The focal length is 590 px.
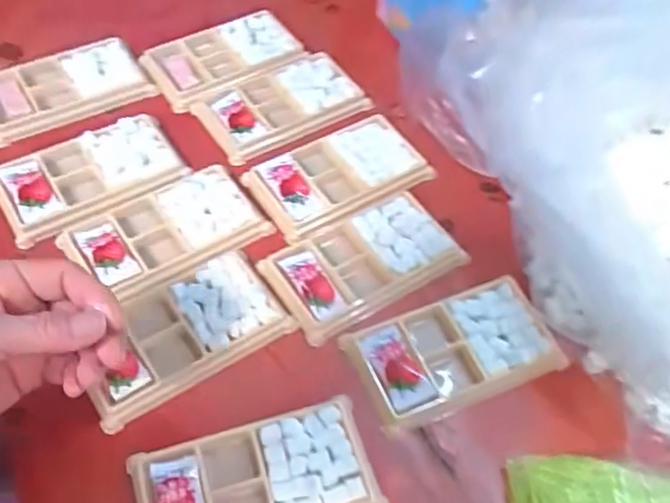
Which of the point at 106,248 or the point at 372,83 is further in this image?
the point at 372,83

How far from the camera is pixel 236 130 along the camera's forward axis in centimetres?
52.2

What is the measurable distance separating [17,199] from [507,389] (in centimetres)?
38.3

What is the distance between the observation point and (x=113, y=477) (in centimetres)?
34.0

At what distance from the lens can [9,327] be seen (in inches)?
10.84

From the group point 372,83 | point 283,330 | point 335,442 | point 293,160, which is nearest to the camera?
point 335,442

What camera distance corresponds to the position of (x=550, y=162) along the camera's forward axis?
1.309 ft

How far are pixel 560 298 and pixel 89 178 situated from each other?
37.0 cm

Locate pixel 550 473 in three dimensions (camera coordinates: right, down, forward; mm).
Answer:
(129, 133, 330)

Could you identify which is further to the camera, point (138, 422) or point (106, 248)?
point (106, 248)

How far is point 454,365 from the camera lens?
0.383 m

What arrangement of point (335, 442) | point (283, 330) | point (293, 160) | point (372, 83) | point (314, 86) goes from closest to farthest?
point (335, 442)
point (283, 330)
point (293, 160)
point (314, 86)
point (372, 83)

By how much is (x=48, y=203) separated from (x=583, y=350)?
1.319 ft

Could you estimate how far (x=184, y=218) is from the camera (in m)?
0.451

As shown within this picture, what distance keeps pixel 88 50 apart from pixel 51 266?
0.335 m

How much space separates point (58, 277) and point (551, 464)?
11.62 inches

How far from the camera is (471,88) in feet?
1.466

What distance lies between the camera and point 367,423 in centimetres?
36.5

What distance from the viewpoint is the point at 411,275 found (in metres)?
0.423

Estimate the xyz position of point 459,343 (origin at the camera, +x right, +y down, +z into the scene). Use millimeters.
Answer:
(84, 64, 388)

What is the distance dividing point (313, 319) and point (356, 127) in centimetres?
19.6

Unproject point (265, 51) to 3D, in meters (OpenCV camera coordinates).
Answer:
(-0.064, -0.181, 0.591)
